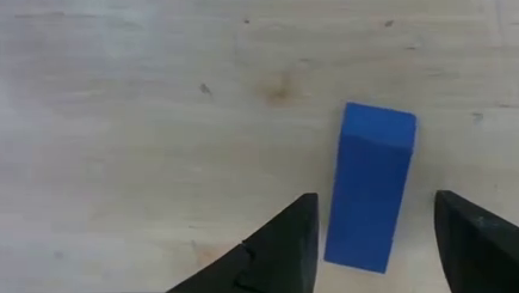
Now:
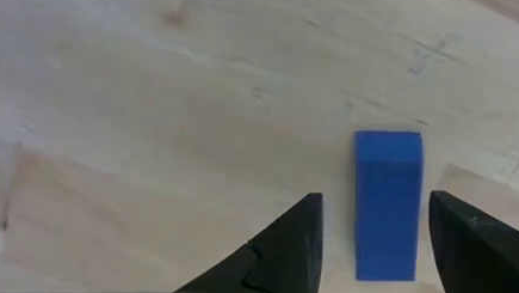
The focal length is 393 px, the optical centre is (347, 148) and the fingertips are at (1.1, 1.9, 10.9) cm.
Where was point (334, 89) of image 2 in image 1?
[455, 105]
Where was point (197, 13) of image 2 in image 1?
[298, 81]
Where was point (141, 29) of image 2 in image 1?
[251, 114]
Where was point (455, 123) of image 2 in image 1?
out of view
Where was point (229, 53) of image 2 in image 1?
[339, 107]
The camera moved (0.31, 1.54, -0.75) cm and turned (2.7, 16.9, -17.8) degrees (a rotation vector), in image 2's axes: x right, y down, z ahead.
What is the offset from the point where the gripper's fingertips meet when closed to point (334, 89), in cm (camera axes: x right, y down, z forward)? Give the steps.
Same point in image 1: (455, 105)
Lens distortion: small
Without the rotation = (455, 105) rotated by (-2.7, -16.9, 17.8) degrees = (343, 141)
Parallax in y = 141 - 89 = 52 px
Pixels from centre = 141 - 148 = -7 px
Depth = (focal length * move down - pixels from centre * move ahead) / parallax = (393 * 1.54 - (-7) * (-0.75)) / 52 = (605.22 - 5.25) / 52 = 599.97 / 52 = 11.5 cm
Right of the camera = (x - centre x) * depth / focal length = (334 - 347) * 11.5 / 393 = -0.4 cm
Down from the camera = (y - centre y) * depth / focal length = (89 - 148) * 11.5 / 393 = -1.7 cm
Offset = (right, down, depth) - fingertips = (-0.4, -1.7, 11.5) - (1.1, 1.9, 10.9) = (-1.5, -3.6, 0.6) cm
Is that point where the fingertips would close? no
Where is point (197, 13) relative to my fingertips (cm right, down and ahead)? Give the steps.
Same point in image 1: (298, 81)
Lens distortion: small
Without the rotation = (298, 81) rotated by (-2.7, -16.9, 17.8) degrees = (198, 64)
Parallax in y = 64 - 13 = 51 px
Pixels from centre = 64 - 148 = -84 px
Depth = (focal length * move down - pixels from centre * move ahead) / parallax = (393 * 1.54 - (-84) * (-0.75)) / 51 = (605.22 - 63) / 51 = 542.22 / 51 = 10.6 cm
Right of the camera = (x - centre x) * depth / focal length = (197 - 347) * 10.6 / 393 = -4.0 cm
Down from the camera = (y - centre y) * depth / focal length = (13 - 148) * 10.6 / 393 = -3.6 cm
Offset = (right, down, depth) - fingertips = (-4.0, -3.6, 10.6) - (1.1, 1.9, 10.9) = (-5.1, -5.5, -0.3) cm
Is that point where the fingertips would close? no
